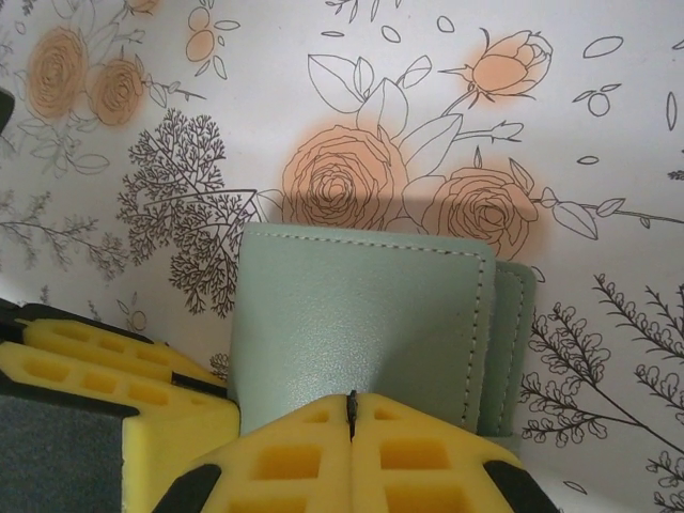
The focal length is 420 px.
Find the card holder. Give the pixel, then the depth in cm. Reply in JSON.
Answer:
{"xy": [353, 310], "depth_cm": 10.4}

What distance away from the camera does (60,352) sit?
11.3 centimetres

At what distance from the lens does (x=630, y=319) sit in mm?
95

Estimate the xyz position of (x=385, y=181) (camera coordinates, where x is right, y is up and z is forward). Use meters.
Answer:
(0.011, 0.021, 0.119)

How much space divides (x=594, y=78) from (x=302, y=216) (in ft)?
0.28

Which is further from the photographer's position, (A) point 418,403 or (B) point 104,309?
(B) point 104,309

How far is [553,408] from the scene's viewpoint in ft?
0.33

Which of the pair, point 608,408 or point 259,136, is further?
point 259,136

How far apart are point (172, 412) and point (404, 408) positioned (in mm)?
58

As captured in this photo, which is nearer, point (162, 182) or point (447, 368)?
point (447, 368)

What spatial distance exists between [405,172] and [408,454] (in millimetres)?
74

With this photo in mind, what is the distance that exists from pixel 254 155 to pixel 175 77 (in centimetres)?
4.8

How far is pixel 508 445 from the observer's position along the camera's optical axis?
10.0 cm

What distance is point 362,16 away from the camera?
12.4cm

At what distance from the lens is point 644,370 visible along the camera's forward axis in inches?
3.69

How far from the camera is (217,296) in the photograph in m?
0.14

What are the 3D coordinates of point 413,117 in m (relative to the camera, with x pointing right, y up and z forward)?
(0.019, 0.039, 0.117)

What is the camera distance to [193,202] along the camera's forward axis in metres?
0.15
